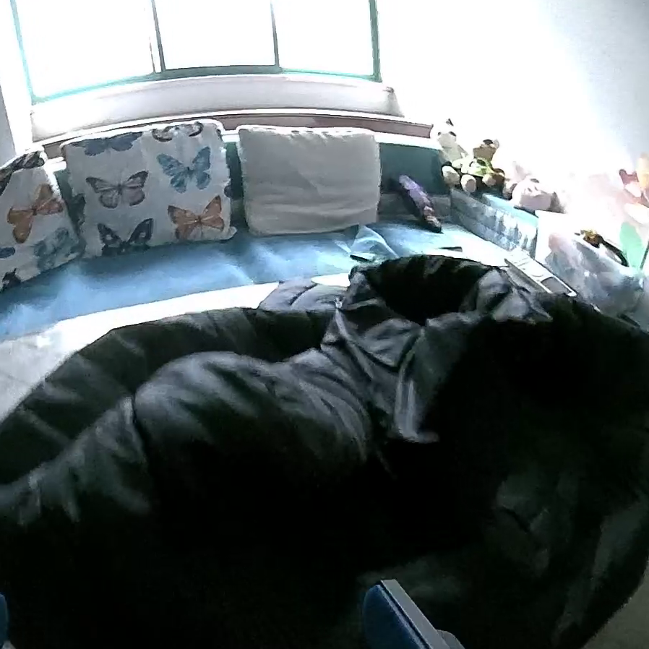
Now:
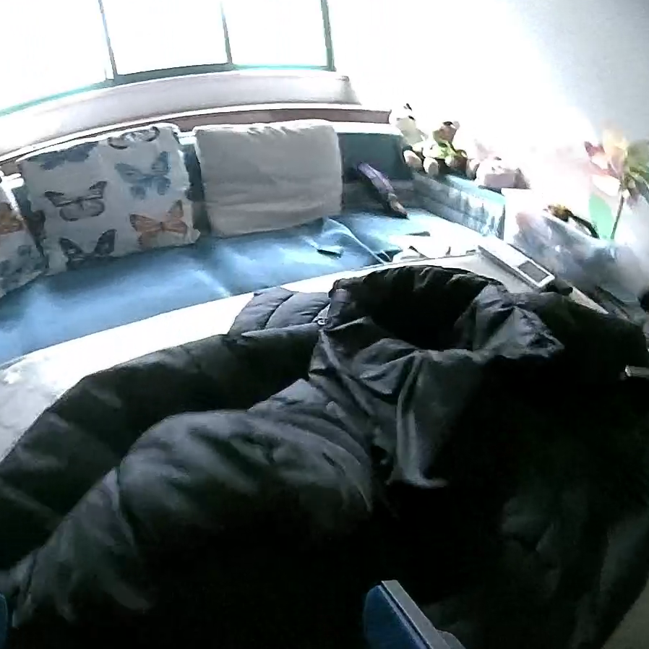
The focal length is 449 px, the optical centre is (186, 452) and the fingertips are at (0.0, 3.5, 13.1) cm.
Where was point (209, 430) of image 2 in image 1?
[219, 363]
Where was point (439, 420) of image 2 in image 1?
[432, 379]
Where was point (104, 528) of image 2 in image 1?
[115, 439]
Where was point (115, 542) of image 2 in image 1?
[124, 450]
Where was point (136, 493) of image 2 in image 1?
[148, 410]
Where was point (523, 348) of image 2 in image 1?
[513, 317]
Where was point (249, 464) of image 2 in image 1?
[251, 392]
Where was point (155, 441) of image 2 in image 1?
[169, 371]
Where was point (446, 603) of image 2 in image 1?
[431, 558]
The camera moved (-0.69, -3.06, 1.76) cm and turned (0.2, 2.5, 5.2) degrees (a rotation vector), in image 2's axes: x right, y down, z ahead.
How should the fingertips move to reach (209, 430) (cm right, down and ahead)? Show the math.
Same point in image 1: (219, 363)
Lens distortion: small
Corrected for the turn = (219, 363) rotated by (-0.2, -2.5, -5.2) degrees = (191, 363)
Disparity in y = 363 - 430 = -67 px
Pixels from centre = 363 - 452 = -89 px
Depth = (focal length × move down - pixels from centre × move ahead) / disparity = (449 × (-3.06) - (-89) × 1.76) / (-67) = (-1373.94 - (-156.64)) / (-67) = -1217.3 / (-67) = 18.2 cm
Right of the camera = (x - centre x) × depth / focal length = (209 - 186) × 18.2 / 449 = 0.9 cm
Down from the camera = (y - centre y) × depth / focal length = (430 - 452) × 18.2 / 449 = -0.9 cm
Offset = (right, down, depth) - fingertips = (0.9, -0.9, 18.2) - (0.0, 3.5, 13.1) = (0.9, -4.4, 5.1) cm
Is that point where the fingertips would close? no
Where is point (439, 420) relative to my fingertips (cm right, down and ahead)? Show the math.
Same point in image 1: (432, 379)
Lens distortion: too large to triangulate
Depth ≈ 19.7 cm
Right of the camera ≈ 12.5 cm
Down from the camera ≈ -1.6 cm
Offset = (right, down, depth) - fingertips = (12.5, -1.6, 19.7) - (0.0, 3.5, 13.1) = (12.5, -5.1, 6.6) cm
Is that point where the fingertips would close? no
